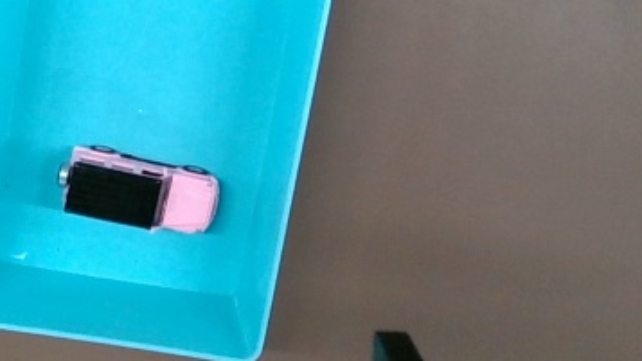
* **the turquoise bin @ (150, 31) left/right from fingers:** 4 cm to the left
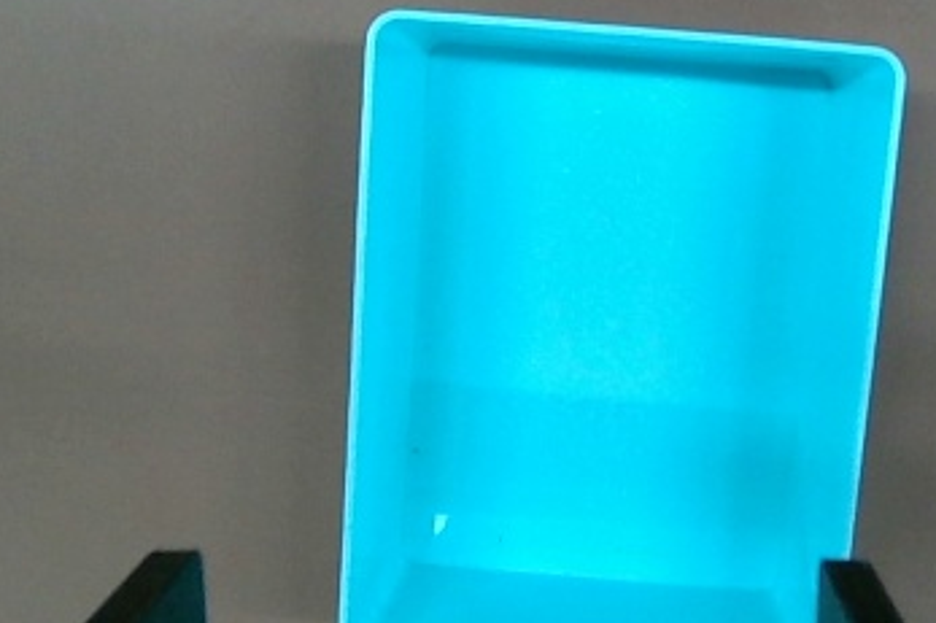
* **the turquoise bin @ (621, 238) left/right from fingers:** 3 cm to the right
